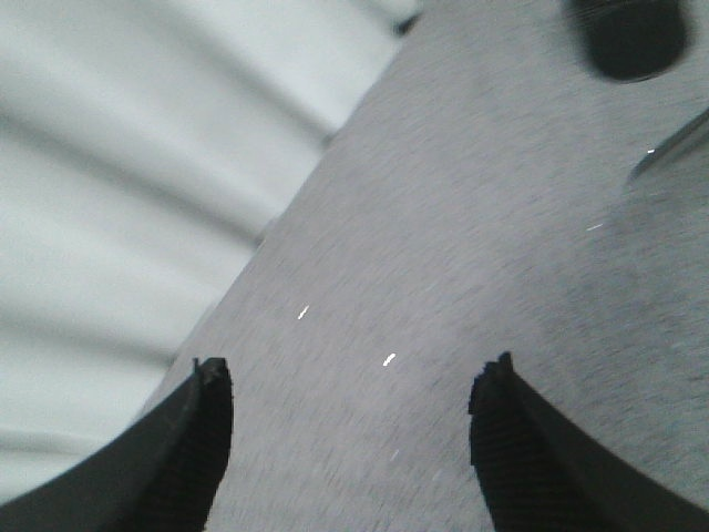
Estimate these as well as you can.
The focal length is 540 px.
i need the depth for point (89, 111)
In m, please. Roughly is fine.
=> 0.42
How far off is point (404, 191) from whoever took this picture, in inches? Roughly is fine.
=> 20
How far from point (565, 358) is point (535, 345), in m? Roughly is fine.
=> 0.02
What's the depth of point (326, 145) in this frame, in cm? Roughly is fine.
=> 59
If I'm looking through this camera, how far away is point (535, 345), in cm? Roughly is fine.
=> 40
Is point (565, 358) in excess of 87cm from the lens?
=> No.
